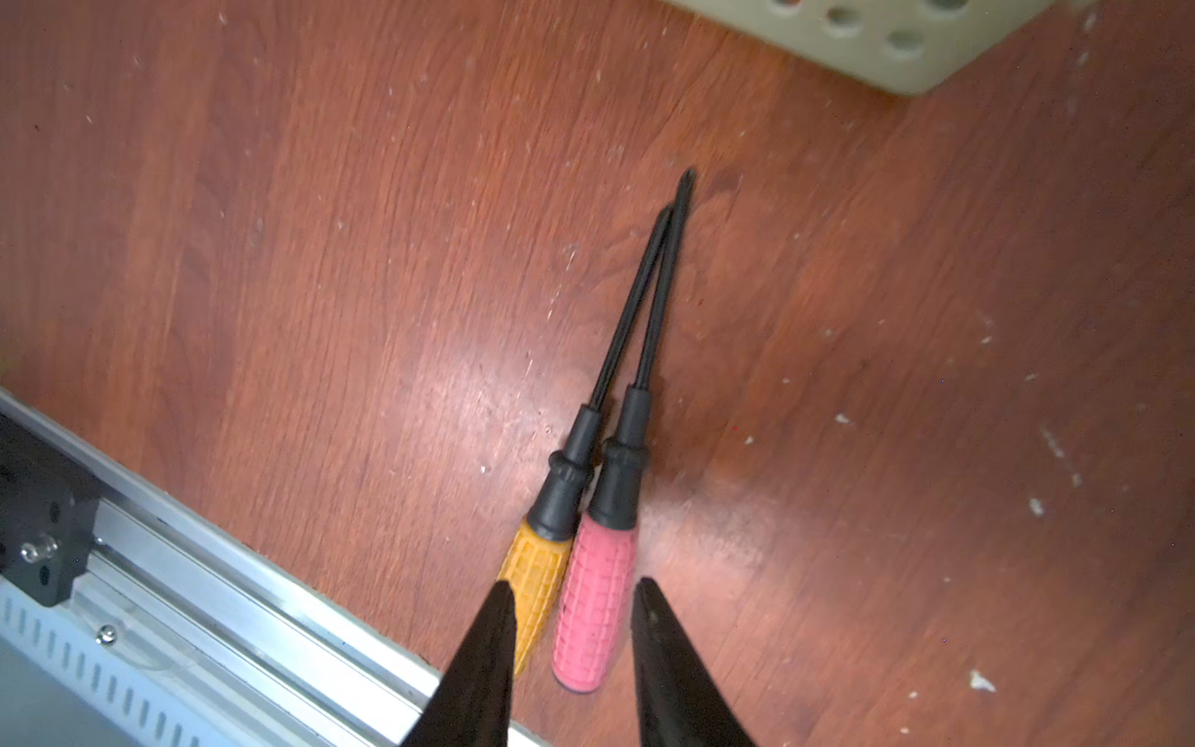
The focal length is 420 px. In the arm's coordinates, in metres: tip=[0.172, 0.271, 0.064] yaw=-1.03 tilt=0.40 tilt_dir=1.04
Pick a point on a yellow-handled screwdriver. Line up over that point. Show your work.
Yellow-handled screwdriver: at (537, 558)
Going straight down, the gripper lands at: (611, 524)
Gap right in the image ≈ -0.025 m
Gap up in the image ≈ -0.014 m
Image right, in the arm's axes = (cos(yaw), sin(yaw)) = (cos(-1.03), sin(-1.03)) = (0.515, -0.857)
Image up, in the arm's axes = (-sin(yaw), cos(yaw)) = (0.857, 0.515)
Move = gap right × image right + gap up × image up = -0.025 × (0.515, -0.857) + (-0.014) × (0.857, 0.515) = (-0.025, 0.014) m
Target = tip + move = (0.172, 0.271) + (-0.025, 0.014) = (0.147, 0.285) m
Distance to move = √((-0.025)² + 0.014²) = 0.029 m
Lined up before moving (within 0.02 m)? 0.029 ≥ 0.02, so no
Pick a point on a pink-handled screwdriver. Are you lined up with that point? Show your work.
Pink-handled screwdriver: at (595, 595)
Going straight down, the gripper lands at: (611, 524)
Gap right in the image ≈ -0.004 m
Gap up in the image ≈ -0.022 m
Image right, in the arm's axes = (cos(yaw), sin(yaw)) = (cos(-1.03), sin(-1.03)) = (0.515, -0.857)
Image up, in the arm's axes = (-sin(yaw), cos(yaw)) = (0.857, 0.515)
Move = gap right × image right + gap up × image up = -0.004 × (0.515, -0.857) + (-0.022) × (0.857, 0.515) = (-0.021, -0.008) m
Target = tip + move = (0.172, 0.271) + (-0.021, -0.008) = (0.151, 0.263) m
Distance to move = √((-0.021)² + (-0.008)²) = 0.022 m
Lined up (within 0.02 m)? 0.022 ≥ 0.02, so no
